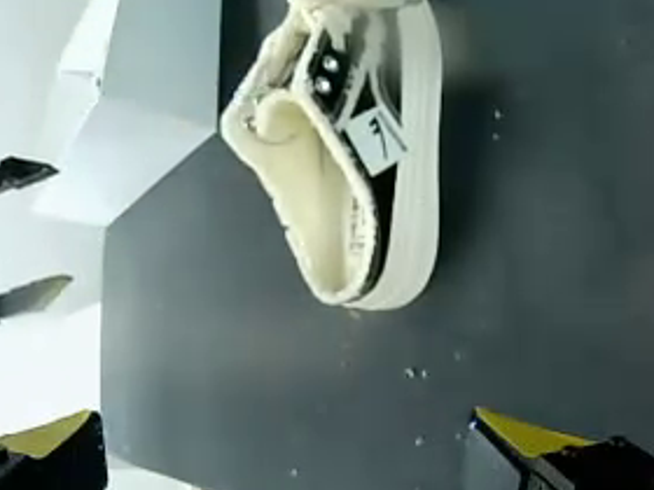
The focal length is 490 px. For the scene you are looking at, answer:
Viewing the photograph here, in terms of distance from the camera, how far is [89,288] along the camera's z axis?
154.8 centimetres

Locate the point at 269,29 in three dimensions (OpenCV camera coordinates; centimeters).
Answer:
(-5.7, -22.7, 48.2)

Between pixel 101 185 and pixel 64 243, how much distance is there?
41.68 inches

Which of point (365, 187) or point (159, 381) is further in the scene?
point (159, 381)

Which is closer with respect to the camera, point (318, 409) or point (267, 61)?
point (267, 61)

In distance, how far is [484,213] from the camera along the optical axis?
0.27m

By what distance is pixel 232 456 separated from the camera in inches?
16.54

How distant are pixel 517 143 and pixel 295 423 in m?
0.26

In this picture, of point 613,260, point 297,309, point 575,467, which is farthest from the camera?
point 297,309

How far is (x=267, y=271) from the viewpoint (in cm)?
42.1

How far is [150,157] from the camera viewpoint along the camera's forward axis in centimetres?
57.5

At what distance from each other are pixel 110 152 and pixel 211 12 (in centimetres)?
22.1

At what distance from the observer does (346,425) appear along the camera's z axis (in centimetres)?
32.6

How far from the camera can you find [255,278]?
43.1 cm

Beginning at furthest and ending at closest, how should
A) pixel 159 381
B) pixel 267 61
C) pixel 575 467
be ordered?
pixel 159 381 → pixel 267 61 → pixel 575 467

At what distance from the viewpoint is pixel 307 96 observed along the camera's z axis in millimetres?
250

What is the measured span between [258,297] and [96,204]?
40.2cm

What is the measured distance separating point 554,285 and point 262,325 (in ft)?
0.83

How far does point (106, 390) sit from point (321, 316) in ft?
1.72

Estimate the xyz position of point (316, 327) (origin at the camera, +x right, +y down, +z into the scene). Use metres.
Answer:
(-0.008, 0.061, 0.363)

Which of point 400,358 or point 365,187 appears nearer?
point 365,187

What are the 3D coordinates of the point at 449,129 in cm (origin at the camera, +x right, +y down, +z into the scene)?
(7.8, -7.3, 29.9)

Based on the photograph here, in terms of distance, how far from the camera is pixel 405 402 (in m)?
0.29
